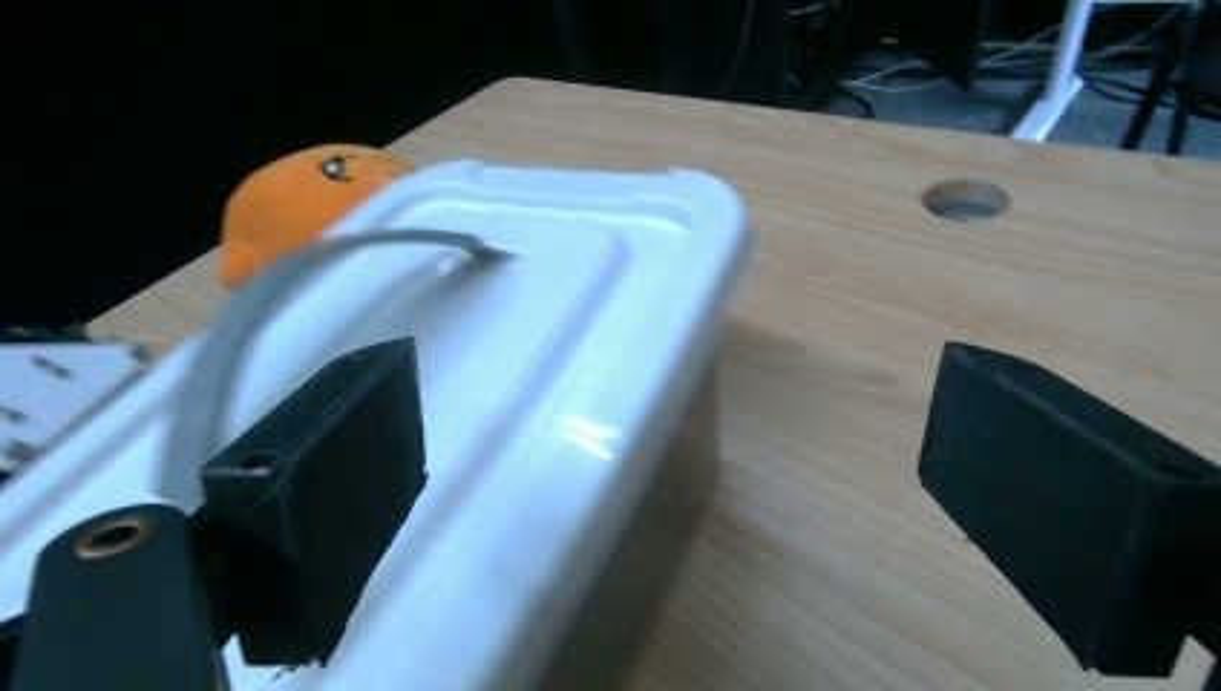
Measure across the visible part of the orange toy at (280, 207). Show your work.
True size ≈ 12.0 cm
Edge pixels: (223, 242), (377, 150)
Apparent size = √((377 - 223)² + (242 - 150)²) = 179 px
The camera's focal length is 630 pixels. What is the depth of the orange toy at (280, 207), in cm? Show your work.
Distance = focal length × true size / apparent size = 630 × 12.0 / 179 = 42.2 cm
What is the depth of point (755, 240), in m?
0.411
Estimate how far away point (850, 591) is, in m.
0.237
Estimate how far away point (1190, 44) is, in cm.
80.3
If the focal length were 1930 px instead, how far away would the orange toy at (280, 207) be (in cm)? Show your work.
Distance = focal length × true size / apparent size = 1930 × 12.0 / 179 = 129.4 cm
